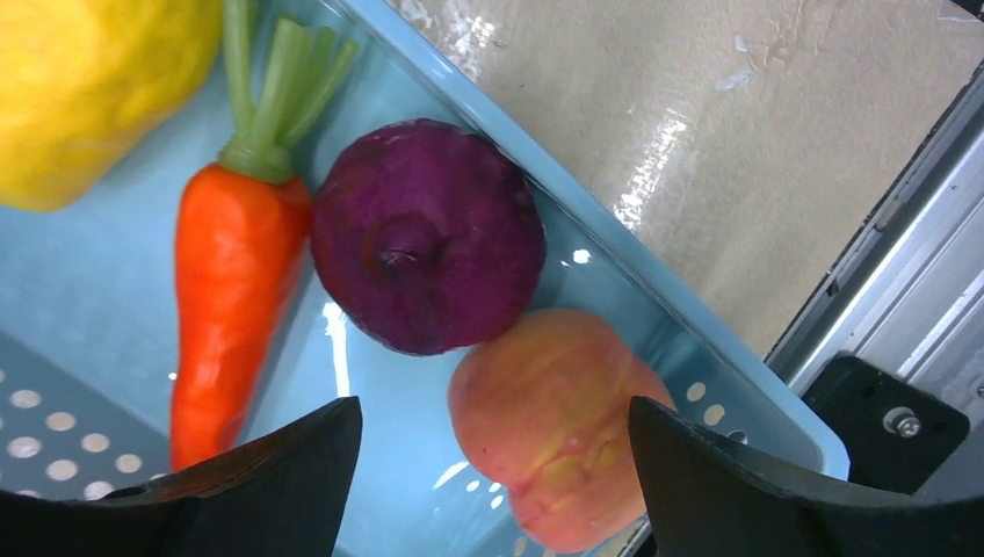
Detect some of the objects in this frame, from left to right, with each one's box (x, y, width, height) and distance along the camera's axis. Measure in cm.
yellow vegetable: [0, 0, 222, 211], 13.2 cm
blue plastic basket: [0, 0, 848, 557], 20.6 cm
orange carrot: [171, 0, 185, 470], 15.3 cm
purple onion: [311, 120, 236, 235], 13.6 cm
orange peach: [448, 309, 226, 243], 15.3 cm

